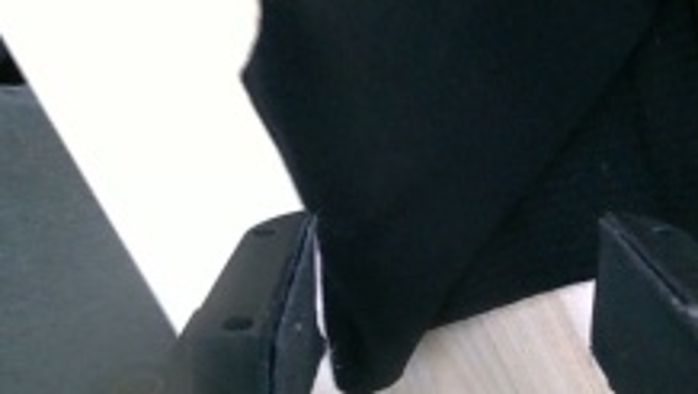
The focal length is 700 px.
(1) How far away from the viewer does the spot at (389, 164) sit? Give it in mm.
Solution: Somewhere near 188 mm.
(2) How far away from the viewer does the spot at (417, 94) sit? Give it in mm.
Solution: Somewhere near 184 mm.
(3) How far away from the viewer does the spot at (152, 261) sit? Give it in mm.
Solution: Somewhere near 215 mm.
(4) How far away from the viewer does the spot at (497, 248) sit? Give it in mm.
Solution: Somewhere near 187 mm.
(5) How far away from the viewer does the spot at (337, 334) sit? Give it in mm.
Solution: Somewhere near 197 mm.
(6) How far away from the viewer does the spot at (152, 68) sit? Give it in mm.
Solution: Somewhere near 203 mm.
